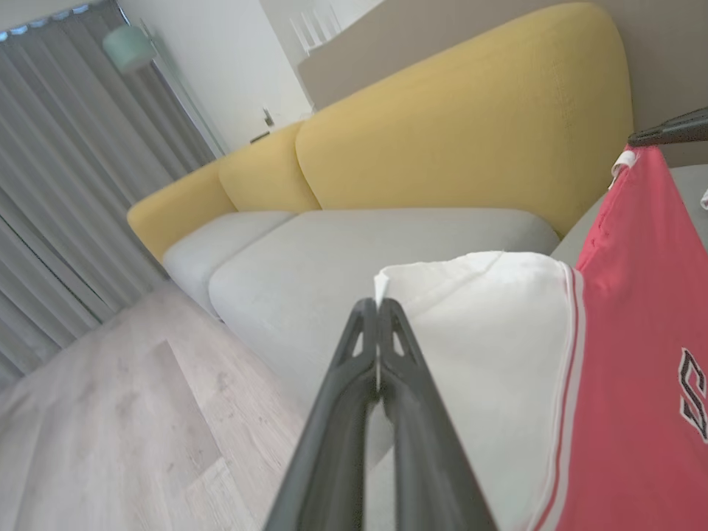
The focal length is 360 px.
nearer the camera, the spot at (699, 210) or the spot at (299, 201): the spot at (699, 210)
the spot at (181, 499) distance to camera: 1.0 meters
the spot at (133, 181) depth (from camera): 3.0 meters
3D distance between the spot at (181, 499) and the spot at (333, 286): 0.8 meters
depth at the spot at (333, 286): 0.8 meters
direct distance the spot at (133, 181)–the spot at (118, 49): 1.0 meters
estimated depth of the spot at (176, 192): 2.4 meters
